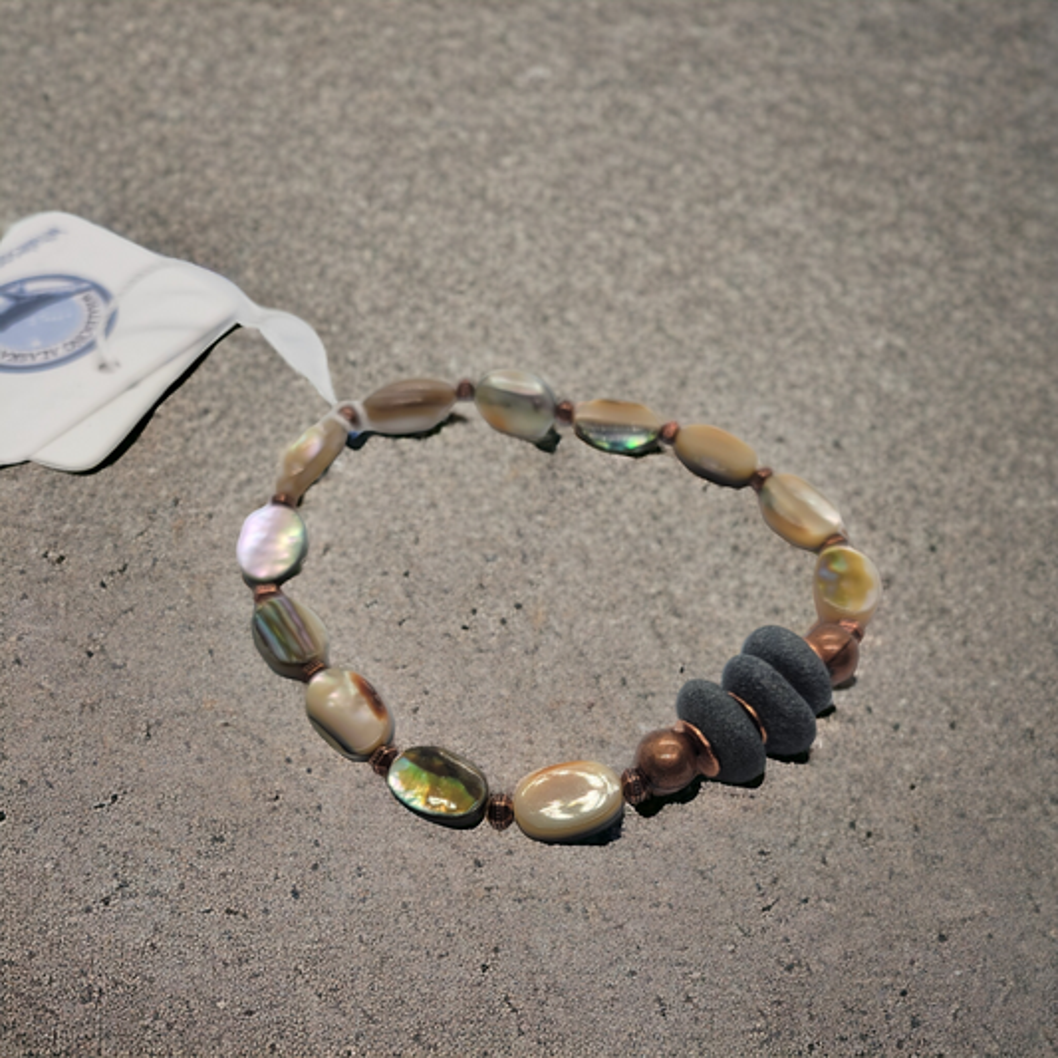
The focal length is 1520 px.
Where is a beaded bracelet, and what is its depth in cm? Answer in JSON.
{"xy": [707, 711], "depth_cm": 16.2}
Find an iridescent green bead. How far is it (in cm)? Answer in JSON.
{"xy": [439, 787], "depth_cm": 16.3}
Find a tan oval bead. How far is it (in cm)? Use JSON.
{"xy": [568, 800], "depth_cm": 16.2}
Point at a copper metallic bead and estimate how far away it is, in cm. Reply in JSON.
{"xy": [665, 761], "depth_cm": 16.3}
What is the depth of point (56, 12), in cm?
22.2
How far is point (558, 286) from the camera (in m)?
0.204
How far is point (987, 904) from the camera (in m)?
0.165
